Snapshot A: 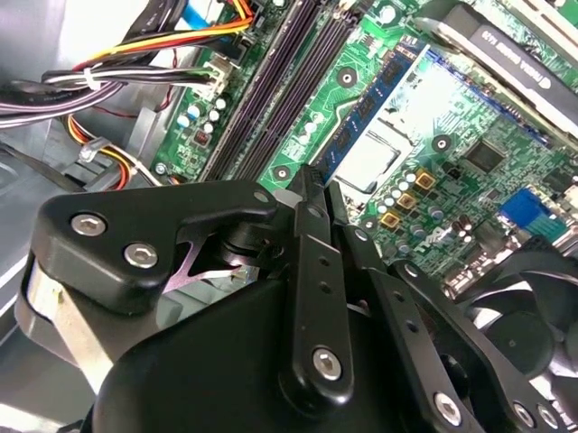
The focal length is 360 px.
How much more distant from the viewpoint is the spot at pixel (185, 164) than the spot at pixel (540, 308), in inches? Looks like 2.5 in.
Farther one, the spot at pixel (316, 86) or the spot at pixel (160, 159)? Probably the spot at pixel (160, 159).
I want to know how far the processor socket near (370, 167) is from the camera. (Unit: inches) It's about 9.3 in away.
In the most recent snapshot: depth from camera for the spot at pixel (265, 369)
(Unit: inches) About 2.7 in from the camera.
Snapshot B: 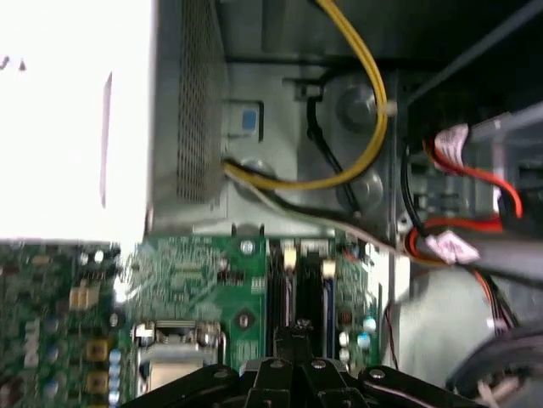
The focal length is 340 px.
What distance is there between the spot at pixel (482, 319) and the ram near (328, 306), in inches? Estimated: 4.7 in.
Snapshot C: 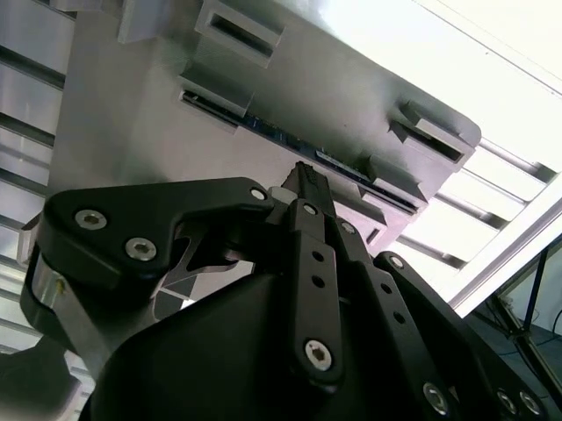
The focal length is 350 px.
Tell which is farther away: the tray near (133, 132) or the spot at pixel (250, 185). the tray near (133, 132)
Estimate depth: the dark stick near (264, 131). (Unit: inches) The depth is 6.9 in.
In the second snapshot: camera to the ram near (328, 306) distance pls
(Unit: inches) 7.1 in.
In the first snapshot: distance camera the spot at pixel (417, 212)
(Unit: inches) About 10.1 in.
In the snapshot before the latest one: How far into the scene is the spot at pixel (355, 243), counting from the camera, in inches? Approximately 7.8 in.
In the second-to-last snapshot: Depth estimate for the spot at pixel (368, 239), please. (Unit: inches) The camera is 7.7 in from the spot at pixel (368, 239).
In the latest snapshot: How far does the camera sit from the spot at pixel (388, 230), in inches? 8.9 in, roughly.
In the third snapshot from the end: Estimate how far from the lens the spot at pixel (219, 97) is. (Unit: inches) Depth: 8.5 in.
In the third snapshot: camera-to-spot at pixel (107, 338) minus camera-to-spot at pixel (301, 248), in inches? Close to -1.1 in.
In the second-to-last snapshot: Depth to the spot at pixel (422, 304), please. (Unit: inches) Its depth is about 8.6 in.
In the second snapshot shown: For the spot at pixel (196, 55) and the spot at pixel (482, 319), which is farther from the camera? The spot at pixel (482, 319) lies farther out.
